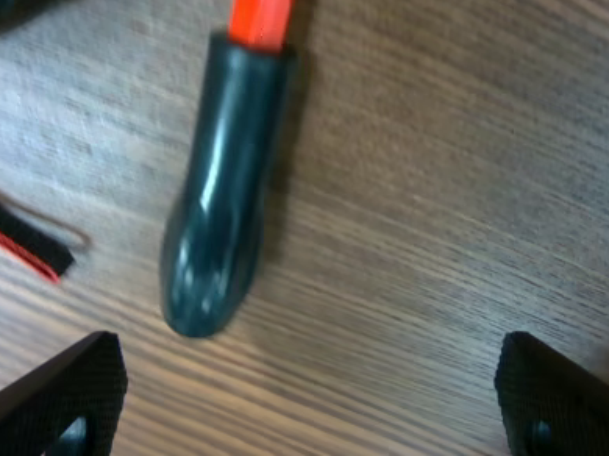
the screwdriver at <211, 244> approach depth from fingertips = 2.3 centimetres
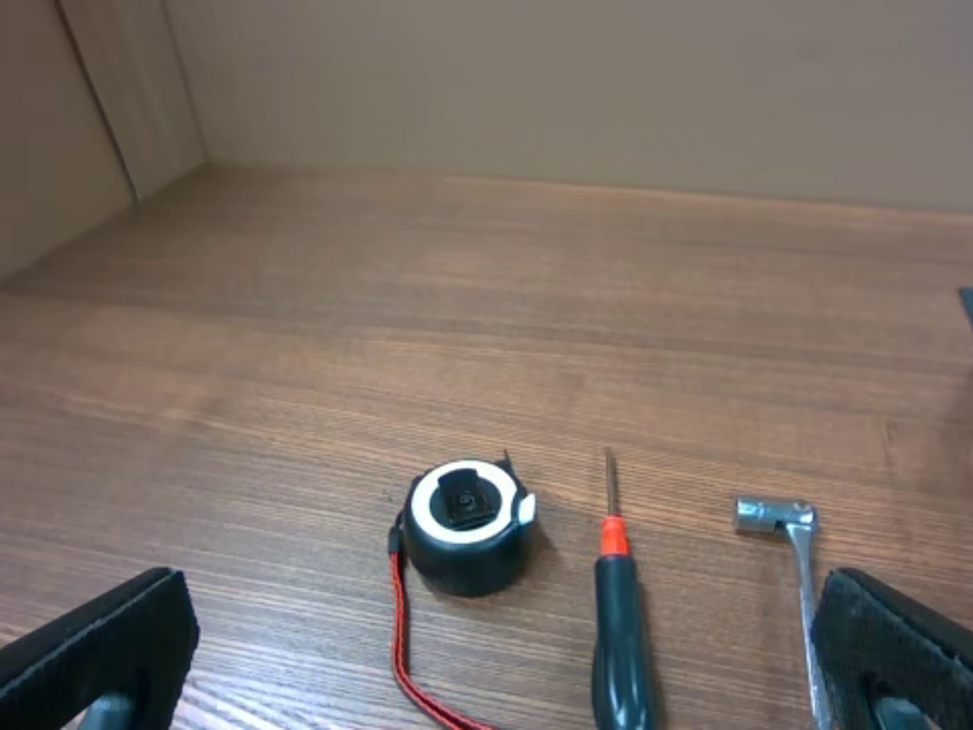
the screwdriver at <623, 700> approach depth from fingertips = 7.8 centimetres
